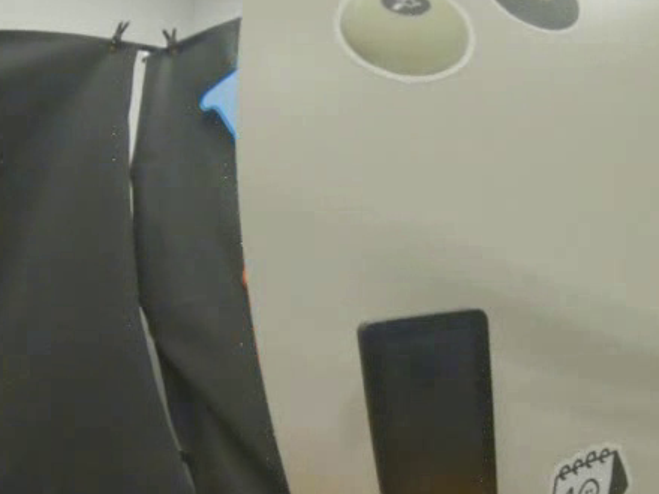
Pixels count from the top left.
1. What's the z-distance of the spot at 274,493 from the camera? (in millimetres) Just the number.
905
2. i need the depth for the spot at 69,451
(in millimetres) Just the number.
850
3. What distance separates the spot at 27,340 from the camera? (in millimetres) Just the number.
878
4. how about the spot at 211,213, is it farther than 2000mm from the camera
no
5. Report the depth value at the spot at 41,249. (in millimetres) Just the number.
944
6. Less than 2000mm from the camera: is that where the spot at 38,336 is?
yes
